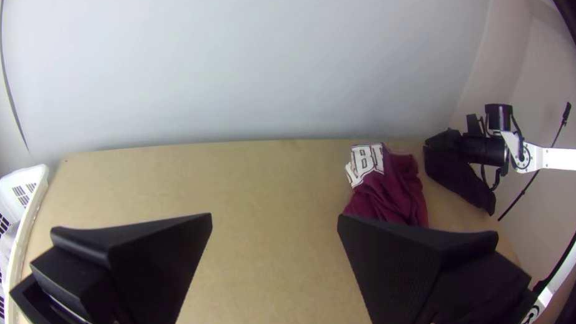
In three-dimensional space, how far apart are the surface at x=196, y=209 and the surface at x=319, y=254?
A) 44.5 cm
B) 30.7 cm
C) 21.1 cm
C
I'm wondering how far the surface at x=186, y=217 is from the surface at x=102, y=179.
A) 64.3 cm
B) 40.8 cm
B
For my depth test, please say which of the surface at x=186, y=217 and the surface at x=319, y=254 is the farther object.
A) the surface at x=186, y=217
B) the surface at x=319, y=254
B
